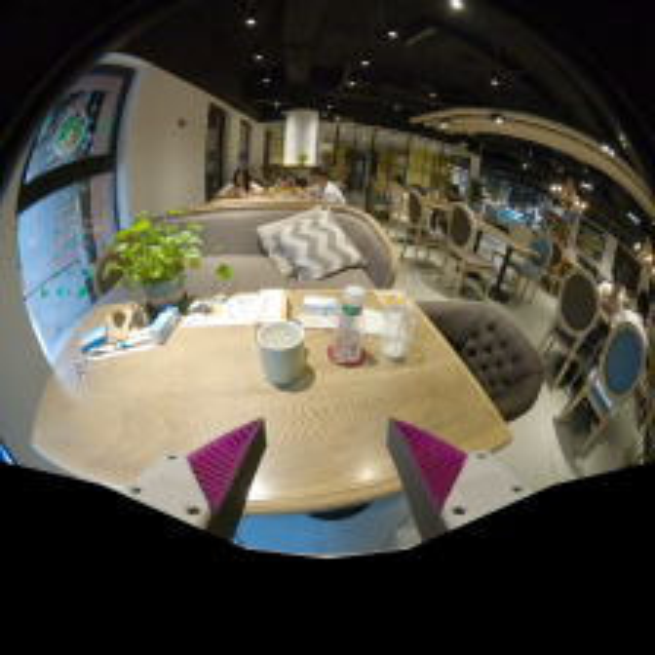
check: width of the white mug at (290, 352) < 5 cm?

no

I need the actual distance from the round red coaster at (364, 355) to the white mug at (290, 352), not the on-screen one.

20.3 cm

Let me know the length of the white mug at (290, 352).

11.8 cm

Given the round red coaster at (364, 355) and the white mug at (290, 352), return the one closer to the camera.

the white mug

